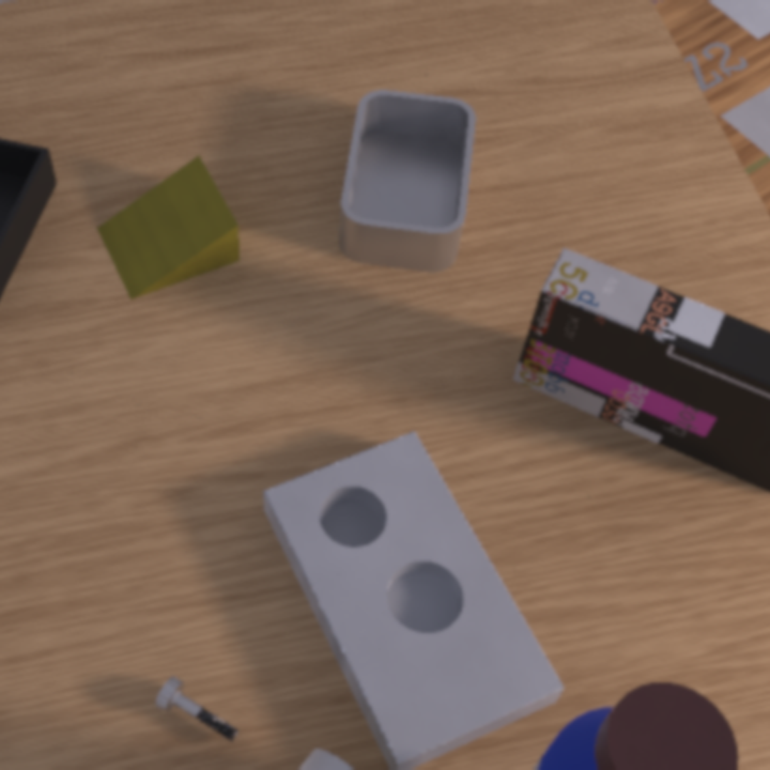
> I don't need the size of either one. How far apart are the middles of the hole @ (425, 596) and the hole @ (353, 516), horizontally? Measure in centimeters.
4
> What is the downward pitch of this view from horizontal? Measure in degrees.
58
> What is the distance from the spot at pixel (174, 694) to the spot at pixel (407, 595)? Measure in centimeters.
9
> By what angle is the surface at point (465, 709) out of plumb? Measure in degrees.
90
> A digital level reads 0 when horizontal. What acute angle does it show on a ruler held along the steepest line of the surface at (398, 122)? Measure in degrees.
88
